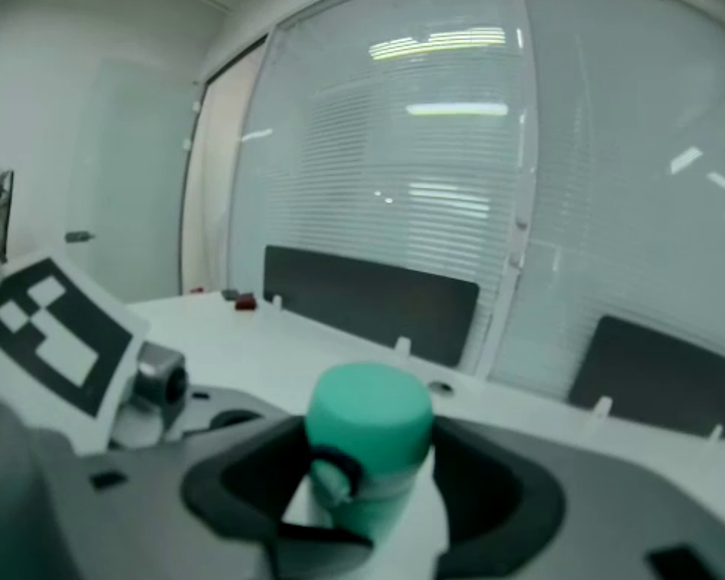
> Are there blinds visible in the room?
Yes, there are horizontal blinds at the glass panels in the background.
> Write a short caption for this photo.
A robotic gripper holds a teal object over a white table in an office-like room with glass walls.
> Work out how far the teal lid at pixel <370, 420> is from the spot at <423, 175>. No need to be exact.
67 cm
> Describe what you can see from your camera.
Your gripper is holding a teal, rounded object above a white table. Two dark panels stand along the table's far edge, with a few small dark and reddish items near one of them. Behind are large glass panels with blinds and reflected lights, and a black-and-white square marker is at the left.
